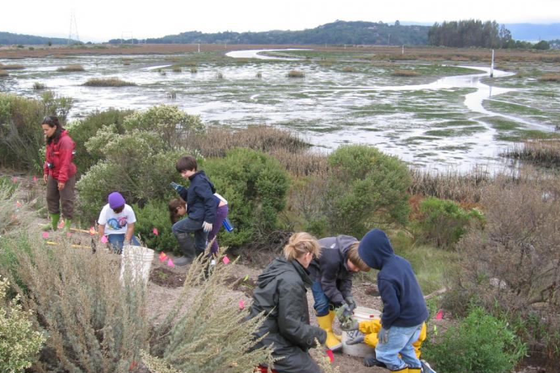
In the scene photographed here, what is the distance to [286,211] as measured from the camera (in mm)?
9249

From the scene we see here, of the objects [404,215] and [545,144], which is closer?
[404,215]

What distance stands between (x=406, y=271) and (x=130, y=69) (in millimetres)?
54633

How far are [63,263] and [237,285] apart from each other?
3368 mm

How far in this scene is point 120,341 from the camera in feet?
11.0

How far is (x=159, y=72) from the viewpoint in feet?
165

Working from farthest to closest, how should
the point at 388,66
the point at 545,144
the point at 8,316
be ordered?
1. the point at 388,66
2. the point at 545,144
3. the point at 8,316

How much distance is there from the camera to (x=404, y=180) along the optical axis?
875 centimetres

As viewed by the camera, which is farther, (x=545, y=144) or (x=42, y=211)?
(x=545, y=144)

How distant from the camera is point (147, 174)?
28.0ft

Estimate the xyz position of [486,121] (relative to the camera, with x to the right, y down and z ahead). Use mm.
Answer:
(9297, -2926, 23857)

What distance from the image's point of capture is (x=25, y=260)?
3463mm

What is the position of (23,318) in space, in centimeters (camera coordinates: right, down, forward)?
(-145, 75, 301)

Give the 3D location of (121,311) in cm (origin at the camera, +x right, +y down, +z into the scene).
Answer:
(-104, 82, 346)

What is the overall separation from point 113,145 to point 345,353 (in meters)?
5.40

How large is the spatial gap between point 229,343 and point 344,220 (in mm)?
5332

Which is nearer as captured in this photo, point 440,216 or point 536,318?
point 536,318

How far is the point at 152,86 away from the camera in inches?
1442

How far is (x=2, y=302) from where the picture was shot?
10.6 ft

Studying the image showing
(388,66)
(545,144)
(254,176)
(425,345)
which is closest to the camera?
(425,345)

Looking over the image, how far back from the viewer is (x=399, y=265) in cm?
404

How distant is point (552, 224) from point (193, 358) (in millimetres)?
4273

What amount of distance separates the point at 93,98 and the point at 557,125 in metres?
23.8
